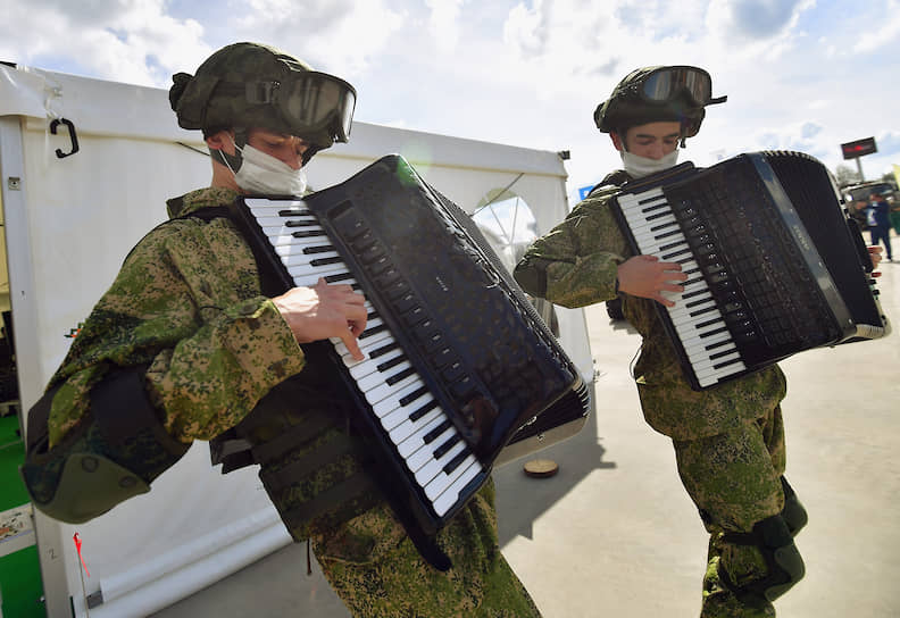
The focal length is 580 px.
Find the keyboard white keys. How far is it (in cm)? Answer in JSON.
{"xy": [377, 365], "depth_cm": 79.3}
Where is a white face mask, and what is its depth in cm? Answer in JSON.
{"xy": [267, 174], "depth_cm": 92.9}
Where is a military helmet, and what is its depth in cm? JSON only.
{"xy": [263, 95], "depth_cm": 89.8}
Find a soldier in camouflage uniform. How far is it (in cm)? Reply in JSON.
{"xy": [669, 403], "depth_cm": 131.4}
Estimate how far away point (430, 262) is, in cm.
86.1
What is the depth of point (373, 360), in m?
0.793
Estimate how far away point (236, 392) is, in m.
0.706
